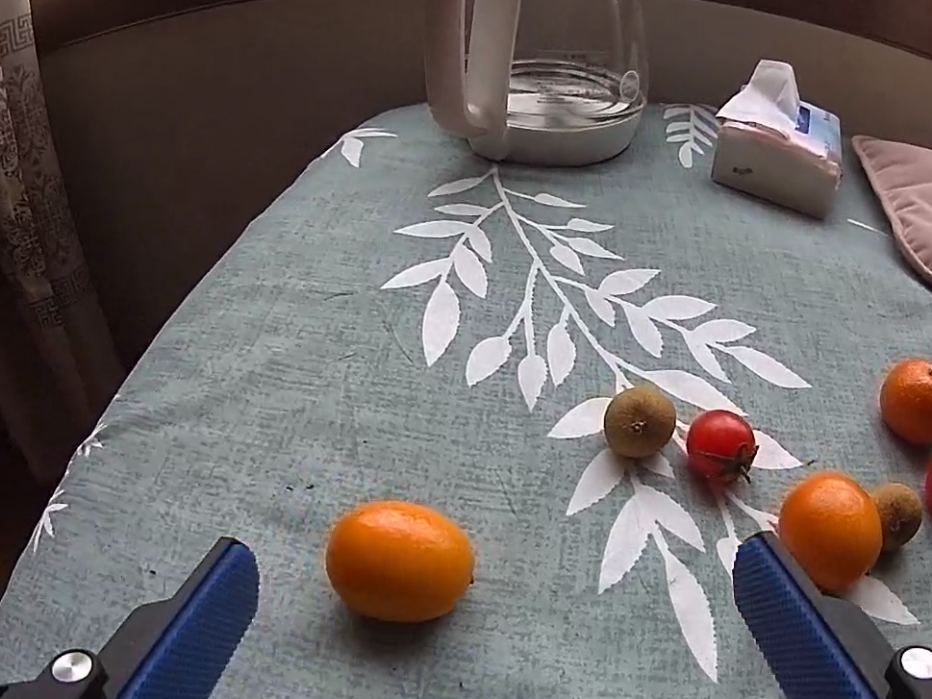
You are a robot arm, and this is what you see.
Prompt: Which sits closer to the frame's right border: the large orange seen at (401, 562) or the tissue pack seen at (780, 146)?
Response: the tissue pack

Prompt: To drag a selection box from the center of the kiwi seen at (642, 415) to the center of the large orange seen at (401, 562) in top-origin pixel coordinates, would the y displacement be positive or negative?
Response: positive

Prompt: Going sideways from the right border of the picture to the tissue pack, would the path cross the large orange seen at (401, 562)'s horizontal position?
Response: no

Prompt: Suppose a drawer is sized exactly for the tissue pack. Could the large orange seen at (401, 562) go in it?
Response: yes

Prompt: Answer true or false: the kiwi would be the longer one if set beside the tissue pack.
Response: false

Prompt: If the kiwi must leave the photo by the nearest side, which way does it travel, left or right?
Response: right

